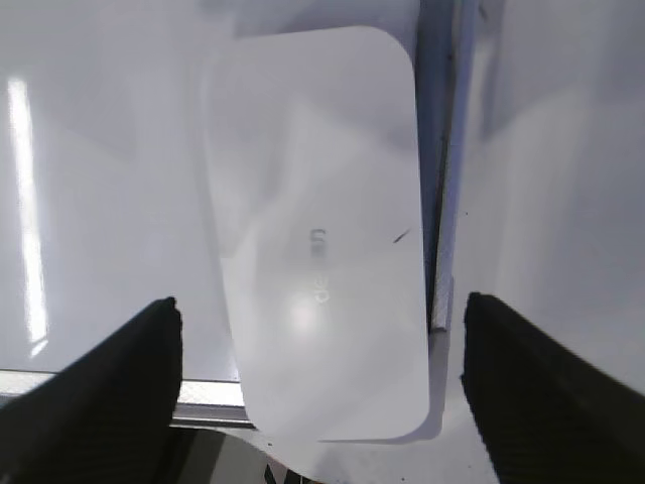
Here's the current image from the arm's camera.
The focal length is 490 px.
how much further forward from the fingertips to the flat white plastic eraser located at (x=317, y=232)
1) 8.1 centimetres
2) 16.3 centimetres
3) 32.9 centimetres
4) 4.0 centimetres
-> 4)
